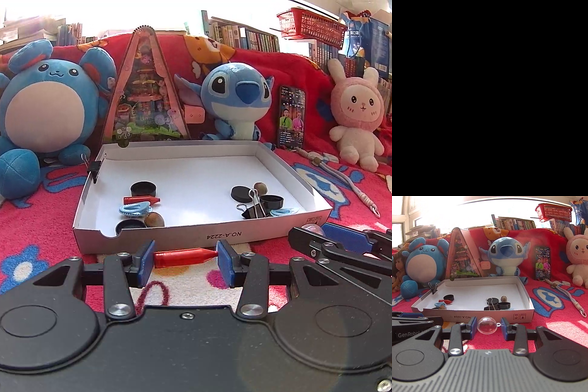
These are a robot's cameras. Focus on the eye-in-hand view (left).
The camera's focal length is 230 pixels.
Prompt: Tell me if point (337,94) is farther away than the white box located at (264,234).
Response: yes

Prompt: Tell me if point (61,207) is farther away than point (185,227).
Response: yes

Prompt: Tell me if point (200,207) is farther away than point (347,144).
Response: no

Prompt: Tell me if point (55,109) is farther away than point (76,274).
Response: yes

Prompt: Estimate, in the real 3D scene, the distance from the white box located at (264,234) to point (55,109). [metres]
Response: 0.361

